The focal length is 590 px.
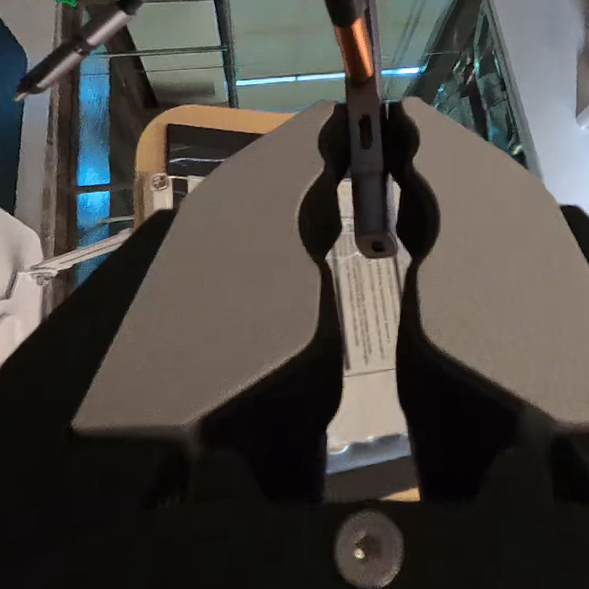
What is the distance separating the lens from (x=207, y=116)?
1.554 feet

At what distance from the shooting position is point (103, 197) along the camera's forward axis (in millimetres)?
3645

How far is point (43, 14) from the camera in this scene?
605 millimetres

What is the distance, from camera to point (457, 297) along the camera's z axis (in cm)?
8.0

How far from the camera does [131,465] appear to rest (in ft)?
0.230
